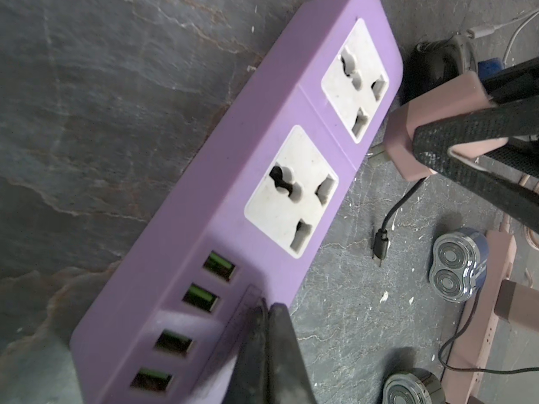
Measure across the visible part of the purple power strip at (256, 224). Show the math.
Real size ~ 5.4 cm
Edge pixels: (183, 175), (311, 261)
Size in pixels = sqrt((311 - 183)**2 + (261 - 175)**2) = 154 px
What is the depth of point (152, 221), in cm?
9.8
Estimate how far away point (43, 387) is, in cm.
8.7
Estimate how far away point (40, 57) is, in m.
0.077
